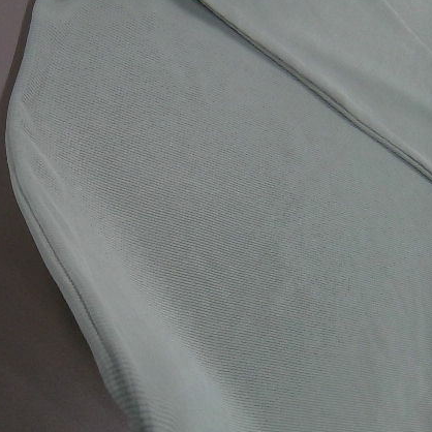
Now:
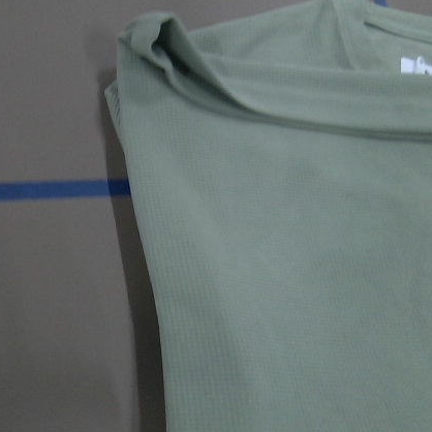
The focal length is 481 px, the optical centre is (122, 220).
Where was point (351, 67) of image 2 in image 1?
out of view
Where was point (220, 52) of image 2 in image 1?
out of view
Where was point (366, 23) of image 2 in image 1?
out of view
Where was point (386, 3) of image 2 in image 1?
out of view
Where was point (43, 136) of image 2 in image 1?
out of view
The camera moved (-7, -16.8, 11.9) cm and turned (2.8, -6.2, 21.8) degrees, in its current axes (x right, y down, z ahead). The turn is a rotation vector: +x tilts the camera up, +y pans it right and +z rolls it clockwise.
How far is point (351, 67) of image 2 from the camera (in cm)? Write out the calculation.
Same point in image 1: out of view, so can't triangulate
Depth: about 30.8 cm
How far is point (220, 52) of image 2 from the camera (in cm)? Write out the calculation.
Same point in image 1: out of view, so can't triangulate
Depth: about 28.8 cm
